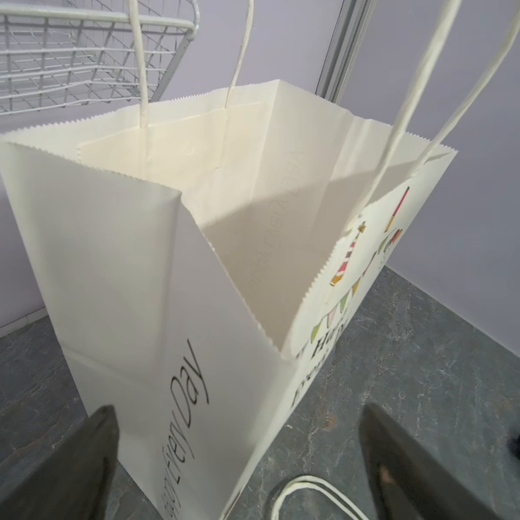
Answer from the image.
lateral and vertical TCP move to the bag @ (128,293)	44mm to the left, 19mm up
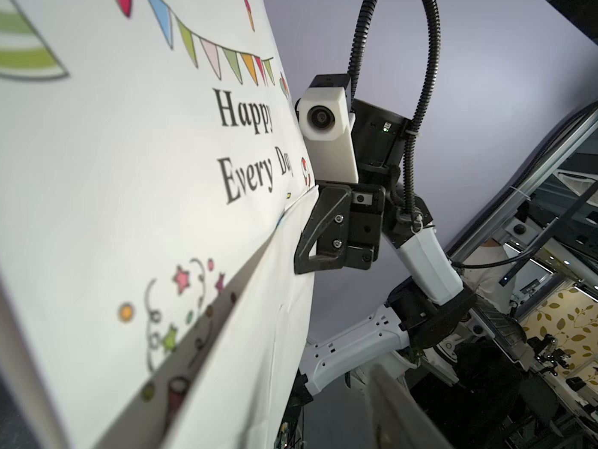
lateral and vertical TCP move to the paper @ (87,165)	33mm to the left, 73mm up
